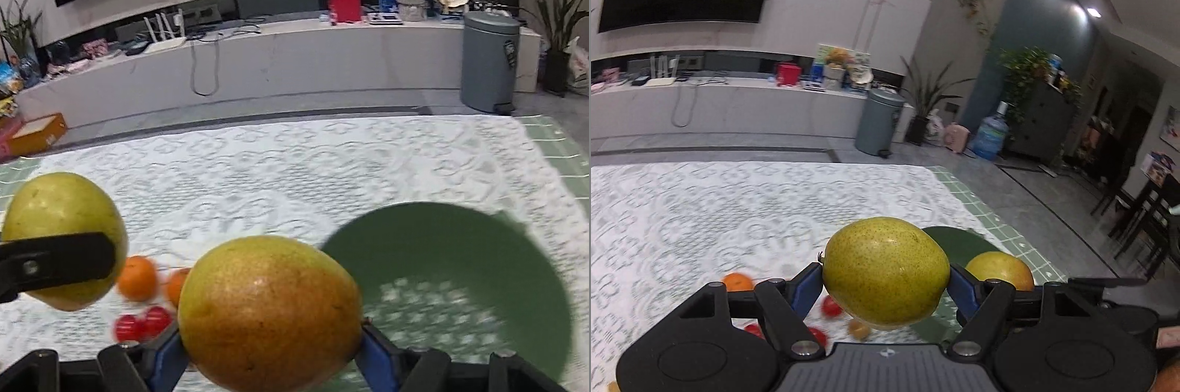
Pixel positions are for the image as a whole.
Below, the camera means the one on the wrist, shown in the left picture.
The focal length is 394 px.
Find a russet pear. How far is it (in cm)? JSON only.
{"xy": [269, 315], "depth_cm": 11.1}
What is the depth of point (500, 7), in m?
1.467
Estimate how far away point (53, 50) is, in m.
1.953
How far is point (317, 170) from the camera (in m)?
0.514
